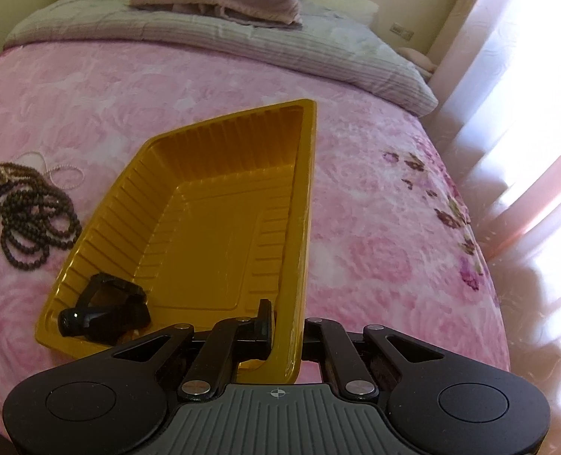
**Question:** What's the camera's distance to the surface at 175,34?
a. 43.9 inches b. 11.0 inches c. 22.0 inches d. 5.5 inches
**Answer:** c

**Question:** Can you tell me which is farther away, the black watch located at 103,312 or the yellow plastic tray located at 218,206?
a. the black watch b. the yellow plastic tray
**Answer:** b

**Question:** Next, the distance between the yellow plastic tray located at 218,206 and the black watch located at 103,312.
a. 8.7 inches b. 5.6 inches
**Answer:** b

